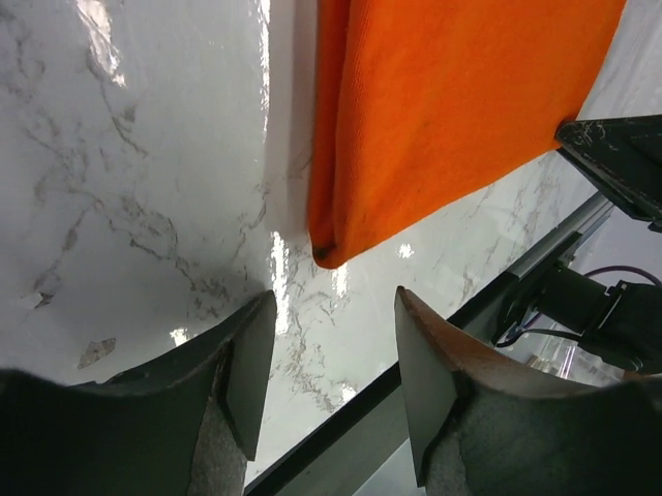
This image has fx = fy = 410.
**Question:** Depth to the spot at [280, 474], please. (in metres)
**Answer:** 0.244 m

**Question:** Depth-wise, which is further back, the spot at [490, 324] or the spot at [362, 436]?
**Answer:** the spot at [490, 324]

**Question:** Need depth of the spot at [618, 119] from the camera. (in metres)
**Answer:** 0.241 m

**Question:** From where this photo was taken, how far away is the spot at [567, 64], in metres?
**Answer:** 0.210 m

